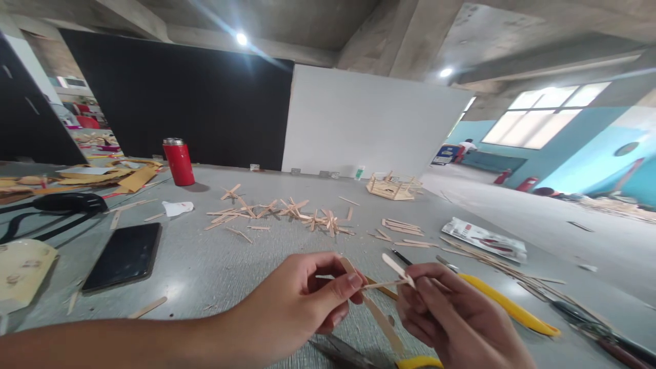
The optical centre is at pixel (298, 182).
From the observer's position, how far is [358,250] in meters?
0.391

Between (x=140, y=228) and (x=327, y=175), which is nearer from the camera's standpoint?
(x=140, y=228)

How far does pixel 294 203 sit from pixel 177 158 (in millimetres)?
438

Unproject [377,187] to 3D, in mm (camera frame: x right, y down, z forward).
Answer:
(374, 30, 783)

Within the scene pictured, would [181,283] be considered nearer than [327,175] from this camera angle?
Yes

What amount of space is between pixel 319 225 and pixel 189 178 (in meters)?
0.518

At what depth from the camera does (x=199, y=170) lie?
781 millimetres

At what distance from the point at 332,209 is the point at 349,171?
428 mm

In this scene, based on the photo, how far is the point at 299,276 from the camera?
14.9cm

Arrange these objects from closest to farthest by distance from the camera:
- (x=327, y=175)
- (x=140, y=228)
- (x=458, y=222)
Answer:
(x=140, y=228)
(x=458, y=222)
(x=327, y=175)

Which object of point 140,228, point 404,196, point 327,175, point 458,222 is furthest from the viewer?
point 327,175

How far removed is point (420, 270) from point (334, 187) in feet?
2.016

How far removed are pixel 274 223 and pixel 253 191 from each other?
0.752 feet

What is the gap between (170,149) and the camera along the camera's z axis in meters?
0.529

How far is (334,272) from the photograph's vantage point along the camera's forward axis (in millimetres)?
182

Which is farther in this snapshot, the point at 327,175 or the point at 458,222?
the point at 327,175

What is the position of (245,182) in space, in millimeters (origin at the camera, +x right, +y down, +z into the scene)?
(-228, -4, 720)

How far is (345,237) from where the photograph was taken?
1.416 ft

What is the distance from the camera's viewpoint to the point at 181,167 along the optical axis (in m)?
0.571

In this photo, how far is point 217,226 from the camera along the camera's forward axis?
0.416 metres

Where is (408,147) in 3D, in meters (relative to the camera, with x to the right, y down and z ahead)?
(0.548, -0.233, 0.825)

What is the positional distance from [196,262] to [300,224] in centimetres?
25.4

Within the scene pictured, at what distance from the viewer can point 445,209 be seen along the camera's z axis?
0.649 metres
